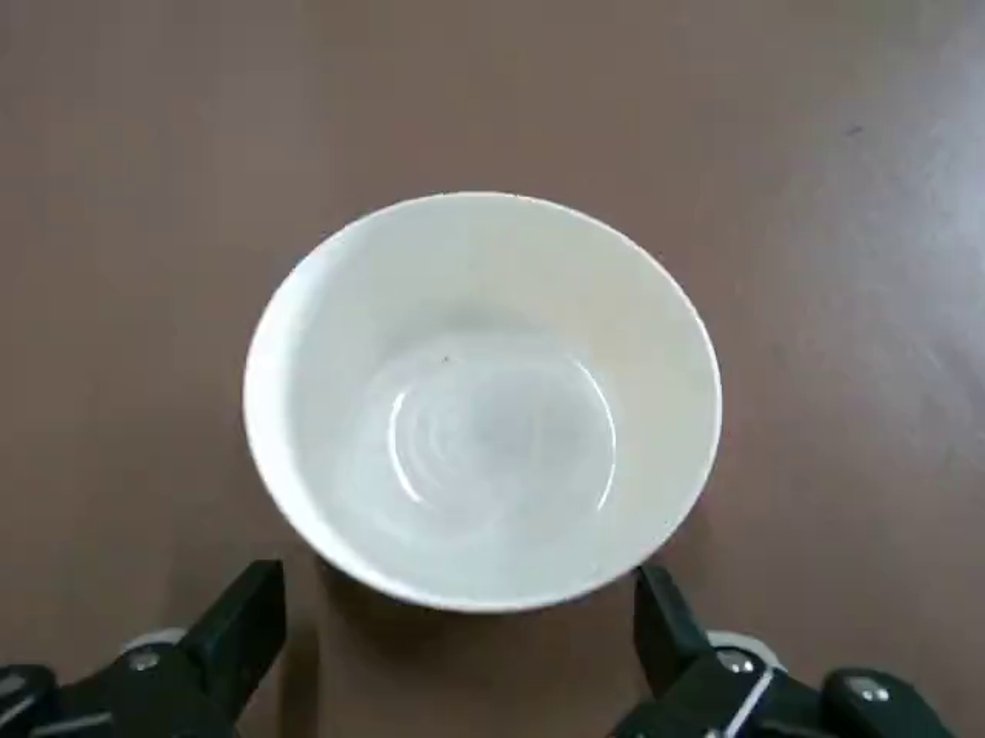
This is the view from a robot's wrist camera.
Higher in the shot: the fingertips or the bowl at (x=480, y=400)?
The bowl at (x=480, y=400) is higher in the shot.

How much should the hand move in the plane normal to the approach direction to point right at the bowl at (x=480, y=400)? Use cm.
It's 0.3 centimetres to the right and 3.8 centimetres up.

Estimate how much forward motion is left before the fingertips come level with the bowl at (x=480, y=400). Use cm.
That'd be 4.5 centimetres.

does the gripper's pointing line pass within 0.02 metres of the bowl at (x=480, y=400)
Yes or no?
No

